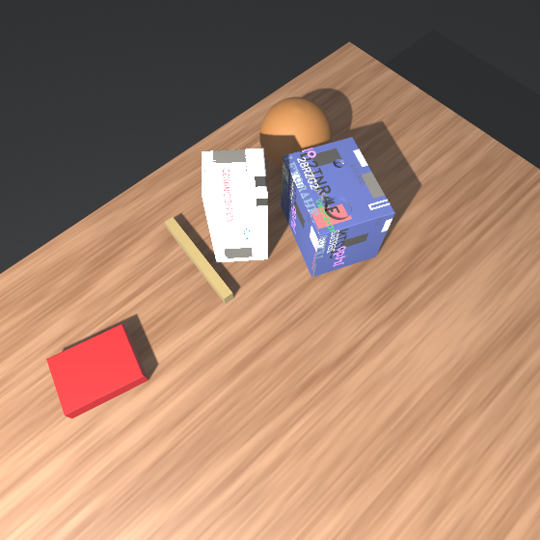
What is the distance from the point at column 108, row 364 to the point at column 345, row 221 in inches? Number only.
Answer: 8.1
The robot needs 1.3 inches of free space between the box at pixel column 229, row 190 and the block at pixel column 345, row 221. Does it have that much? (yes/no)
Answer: No
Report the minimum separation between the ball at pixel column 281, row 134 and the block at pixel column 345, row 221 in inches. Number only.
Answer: 0.5
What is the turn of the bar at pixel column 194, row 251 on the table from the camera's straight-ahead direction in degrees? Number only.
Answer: 37
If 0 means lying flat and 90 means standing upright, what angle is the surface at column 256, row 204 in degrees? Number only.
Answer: 90
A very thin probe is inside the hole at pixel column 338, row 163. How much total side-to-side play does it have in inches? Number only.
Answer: 0.3
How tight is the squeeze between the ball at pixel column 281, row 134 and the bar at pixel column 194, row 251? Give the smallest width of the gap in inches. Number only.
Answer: 4.0
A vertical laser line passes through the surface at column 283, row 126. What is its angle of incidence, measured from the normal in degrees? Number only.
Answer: 36
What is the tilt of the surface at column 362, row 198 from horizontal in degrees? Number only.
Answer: 0
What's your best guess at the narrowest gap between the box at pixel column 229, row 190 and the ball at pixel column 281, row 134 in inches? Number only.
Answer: 1.8
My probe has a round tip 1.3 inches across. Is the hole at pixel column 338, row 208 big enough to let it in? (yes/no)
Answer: No
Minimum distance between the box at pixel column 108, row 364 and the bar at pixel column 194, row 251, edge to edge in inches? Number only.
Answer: 3.0
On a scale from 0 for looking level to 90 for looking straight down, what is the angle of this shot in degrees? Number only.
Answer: 63
